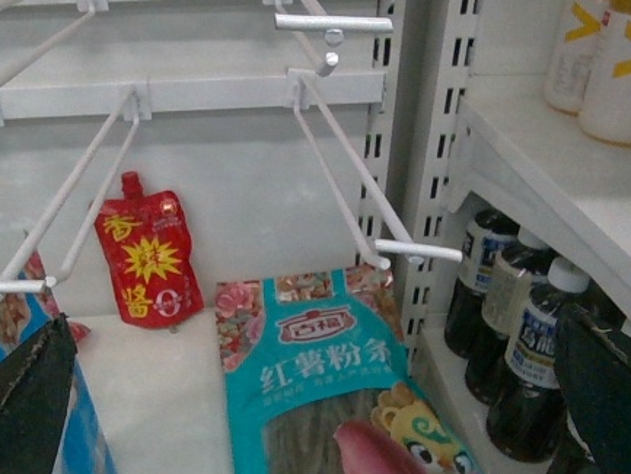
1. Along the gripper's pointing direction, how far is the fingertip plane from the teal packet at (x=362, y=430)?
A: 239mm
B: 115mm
A: 239mm
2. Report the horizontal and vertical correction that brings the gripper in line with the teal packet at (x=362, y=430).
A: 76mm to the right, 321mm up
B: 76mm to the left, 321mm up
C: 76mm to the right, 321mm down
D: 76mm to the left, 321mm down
C: 76mm to the right, 321mm down
